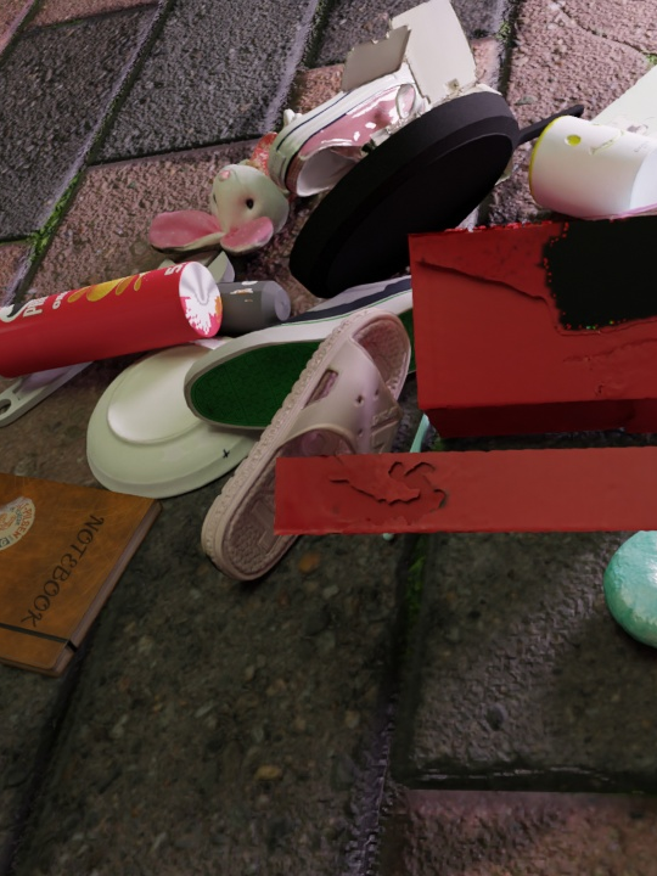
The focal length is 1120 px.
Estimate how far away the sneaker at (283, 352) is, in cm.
92.8
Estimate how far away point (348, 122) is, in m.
1.03
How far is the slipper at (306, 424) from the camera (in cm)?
84.1
